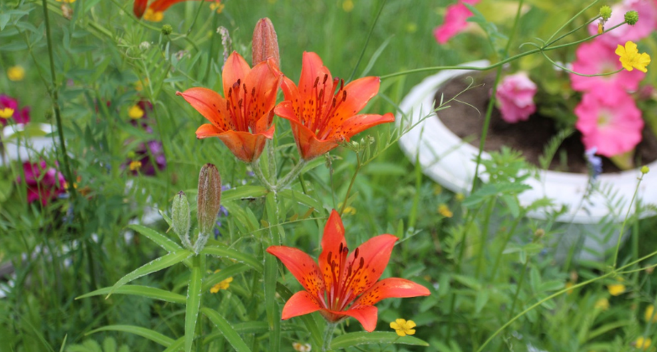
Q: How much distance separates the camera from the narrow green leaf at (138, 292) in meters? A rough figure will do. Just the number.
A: 0.57
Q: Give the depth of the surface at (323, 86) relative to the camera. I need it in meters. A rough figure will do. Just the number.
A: 0.58
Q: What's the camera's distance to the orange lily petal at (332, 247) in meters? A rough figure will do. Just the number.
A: 0.57
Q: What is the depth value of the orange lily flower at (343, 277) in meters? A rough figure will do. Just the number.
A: 0.58
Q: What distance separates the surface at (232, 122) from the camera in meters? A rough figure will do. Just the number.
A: 0.57
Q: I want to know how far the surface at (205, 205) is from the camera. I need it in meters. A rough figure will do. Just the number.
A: 0.55
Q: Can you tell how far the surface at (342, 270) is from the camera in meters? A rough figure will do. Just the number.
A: 0.58
